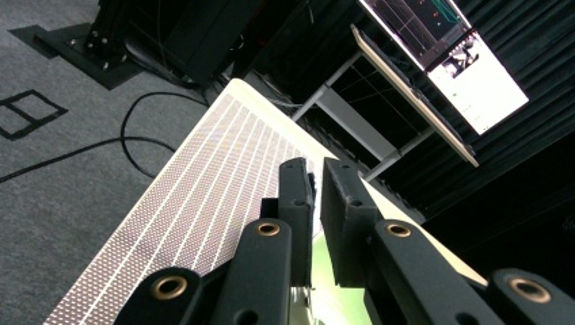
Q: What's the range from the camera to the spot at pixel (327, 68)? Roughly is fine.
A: about 2.2 meters
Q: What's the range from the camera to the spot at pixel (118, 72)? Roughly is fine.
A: about 1.3 meters
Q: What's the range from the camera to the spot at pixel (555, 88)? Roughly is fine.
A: about 2.1 meters
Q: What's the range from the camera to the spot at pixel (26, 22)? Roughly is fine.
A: about 1.1 meters
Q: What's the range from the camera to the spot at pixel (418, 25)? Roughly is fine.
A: about 1.7 meters
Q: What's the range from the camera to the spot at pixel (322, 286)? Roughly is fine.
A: about 0.2 meters
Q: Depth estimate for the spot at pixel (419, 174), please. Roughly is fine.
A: about 2.5 meters
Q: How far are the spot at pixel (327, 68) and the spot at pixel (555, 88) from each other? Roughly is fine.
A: about 1.6 meters
